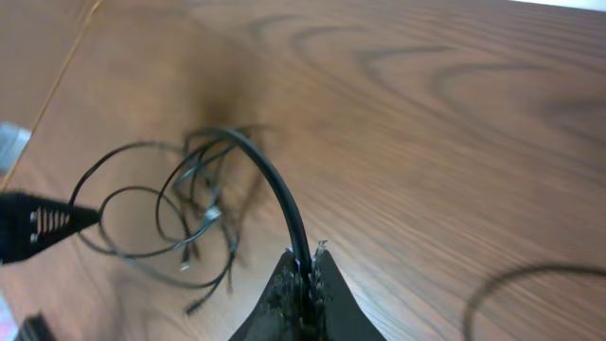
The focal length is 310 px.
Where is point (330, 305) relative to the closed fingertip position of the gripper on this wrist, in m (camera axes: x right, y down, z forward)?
(0.006, -0.007, -0.033)

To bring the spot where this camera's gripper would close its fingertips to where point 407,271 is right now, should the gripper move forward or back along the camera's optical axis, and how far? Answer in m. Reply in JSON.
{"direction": "forward", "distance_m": 0.216}

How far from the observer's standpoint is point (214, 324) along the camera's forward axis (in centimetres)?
39.9

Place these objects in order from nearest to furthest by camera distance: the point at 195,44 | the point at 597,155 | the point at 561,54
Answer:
1. the point at 597,155
2. the point at 561,54
3. the point at 195,44

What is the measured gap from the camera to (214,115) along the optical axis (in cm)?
48.2

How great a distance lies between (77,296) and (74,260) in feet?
0.216

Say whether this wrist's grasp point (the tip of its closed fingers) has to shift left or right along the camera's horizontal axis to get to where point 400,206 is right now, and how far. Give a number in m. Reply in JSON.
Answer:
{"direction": "right", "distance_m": 0.107}

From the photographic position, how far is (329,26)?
419mm

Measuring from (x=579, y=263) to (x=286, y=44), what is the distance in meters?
0.412

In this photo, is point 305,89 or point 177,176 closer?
point 305,89

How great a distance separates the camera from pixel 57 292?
56.8cm

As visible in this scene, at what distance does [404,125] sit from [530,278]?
184 mm

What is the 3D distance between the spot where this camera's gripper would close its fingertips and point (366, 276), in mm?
256

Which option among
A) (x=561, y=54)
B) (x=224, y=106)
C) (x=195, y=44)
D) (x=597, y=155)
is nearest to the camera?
(x=597, y=155)

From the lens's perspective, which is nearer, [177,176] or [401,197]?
[401,197]

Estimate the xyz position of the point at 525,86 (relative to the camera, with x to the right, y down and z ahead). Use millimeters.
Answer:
(221, -81, 299)

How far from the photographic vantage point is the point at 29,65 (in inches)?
27.53

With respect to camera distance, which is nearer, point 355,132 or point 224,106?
point 355,132

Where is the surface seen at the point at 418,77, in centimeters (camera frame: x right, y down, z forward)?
(13.5, -10.5, 34.8)

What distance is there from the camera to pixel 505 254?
0.277m

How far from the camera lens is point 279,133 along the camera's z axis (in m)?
0.418

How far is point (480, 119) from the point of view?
1.019 ft

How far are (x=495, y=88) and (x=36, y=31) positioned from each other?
2.960 feet

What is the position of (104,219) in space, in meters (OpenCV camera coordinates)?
(-0.353, 0.090, 0.550)

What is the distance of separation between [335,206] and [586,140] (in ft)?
0.789

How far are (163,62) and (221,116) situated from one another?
0.203m

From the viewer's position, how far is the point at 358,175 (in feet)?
1.168
